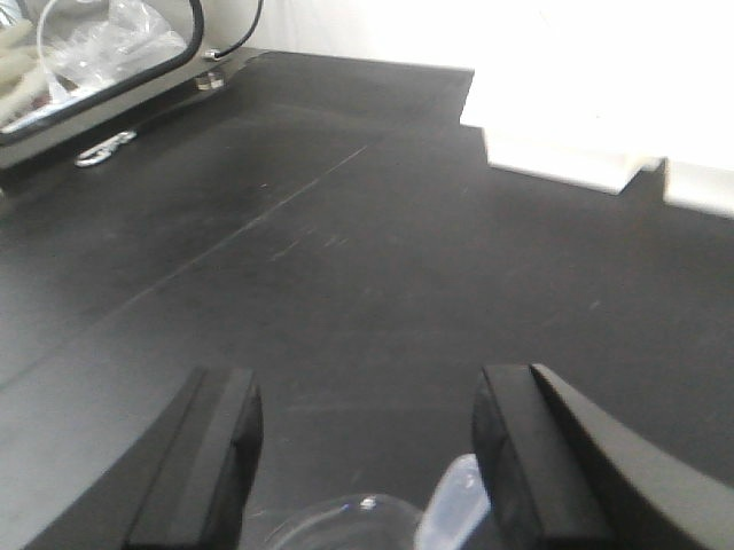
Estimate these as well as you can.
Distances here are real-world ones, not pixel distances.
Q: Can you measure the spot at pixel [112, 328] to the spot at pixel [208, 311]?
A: 8cm
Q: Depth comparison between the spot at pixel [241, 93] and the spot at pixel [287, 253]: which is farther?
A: the spot at pixel [241, 93]
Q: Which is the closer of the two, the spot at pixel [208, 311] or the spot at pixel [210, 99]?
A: the spot at pixel [208, 311]
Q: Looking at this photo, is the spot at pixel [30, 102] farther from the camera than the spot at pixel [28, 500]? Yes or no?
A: yes
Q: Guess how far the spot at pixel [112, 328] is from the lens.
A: 45cm
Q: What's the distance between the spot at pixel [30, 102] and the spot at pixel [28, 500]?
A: 51cm
